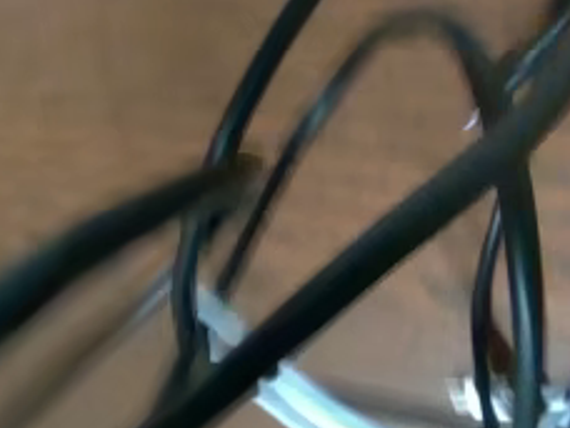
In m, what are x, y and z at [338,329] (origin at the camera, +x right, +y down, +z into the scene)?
(0.019, 0.042, 0.296)

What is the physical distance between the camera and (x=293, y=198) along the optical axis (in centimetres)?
30.9

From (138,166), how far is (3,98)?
10.3 centimetres

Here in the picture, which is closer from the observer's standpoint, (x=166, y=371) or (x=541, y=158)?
(x=541, y=158)

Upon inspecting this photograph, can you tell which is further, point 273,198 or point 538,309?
point 273,198

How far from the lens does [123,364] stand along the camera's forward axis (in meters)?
0.353

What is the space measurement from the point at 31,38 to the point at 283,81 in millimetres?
152

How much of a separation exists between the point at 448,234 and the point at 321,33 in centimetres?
8.8

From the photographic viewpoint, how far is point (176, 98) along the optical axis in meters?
0.342

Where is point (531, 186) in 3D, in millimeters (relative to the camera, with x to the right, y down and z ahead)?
(75, -8, 262)

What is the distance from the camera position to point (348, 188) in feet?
0.974

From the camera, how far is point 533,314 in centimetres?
25.7

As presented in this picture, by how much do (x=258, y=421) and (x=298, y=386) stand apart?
0.024 meters

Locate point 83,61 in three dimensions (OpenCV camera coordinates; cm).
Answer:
(-9.4, -7.1, 37.3)

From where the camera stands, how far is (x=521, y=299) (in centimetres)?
25.8

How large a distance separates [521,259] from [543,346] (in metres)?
0.028

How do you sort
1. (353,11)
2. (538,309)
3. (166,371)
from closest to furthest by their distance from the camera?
(538,309), (353,11), (166,371)

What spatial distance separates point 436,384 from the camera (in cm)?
27.7

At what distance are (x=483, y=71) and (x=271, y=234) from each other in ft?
0.317

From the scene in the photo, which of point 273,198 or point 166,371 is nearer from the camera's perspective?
point 273,198

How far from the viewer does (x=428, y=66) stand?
0.282 meters

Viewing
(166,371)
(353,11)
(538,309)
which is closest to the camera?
(538,309)

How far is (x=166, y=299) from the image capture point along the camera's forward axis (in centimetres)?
34.0
